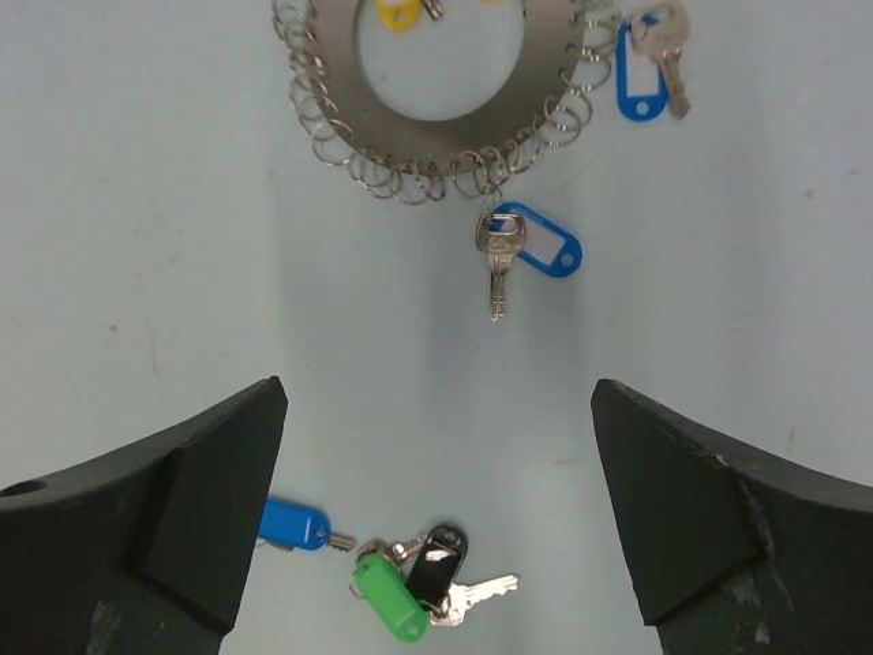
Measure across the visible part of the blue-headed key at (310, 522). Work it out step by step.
True size: about 2.2 cm
Opposite edges: (304, 548), (315, 507)
Apparent size = sqrt((315 - 304)^2 + (548 - 507)^2) = 42 px
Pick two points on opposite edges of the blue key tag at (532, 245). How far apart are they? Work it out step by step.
True size: about 2.3 cm
Opposite edges: (523, 260), (548, 220)
Apparent size = sqrt((548 - 523)^2 + (260 - 220)^2) = 47 px
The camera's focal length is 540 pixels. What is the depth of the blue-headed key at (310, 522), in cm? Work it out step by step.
Depth = focal length * true size / apparent size = 540 * 2.2 / 42 = 28.3 cm
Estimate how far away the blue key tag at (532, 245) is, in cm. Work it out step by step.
Depth = focal length * true size / apparent size = 540 * 2.3 / 47 = 26.4 cm
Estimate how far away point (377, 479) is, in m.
0.289
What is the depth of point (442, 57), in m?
0.273
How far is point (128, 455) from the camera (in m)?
0.093
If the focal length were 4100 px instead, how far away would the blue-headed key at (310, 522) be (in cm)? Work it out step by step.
Depth = focal length * true size / apparent size = 4100 * 2.2 / 42 = 214.8 cm
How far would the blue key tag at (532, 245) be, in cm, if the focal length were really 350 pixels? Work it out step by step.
Depth = focal length * true size / apparent size = 350 * 2.3 / 47 = 17.1 cm
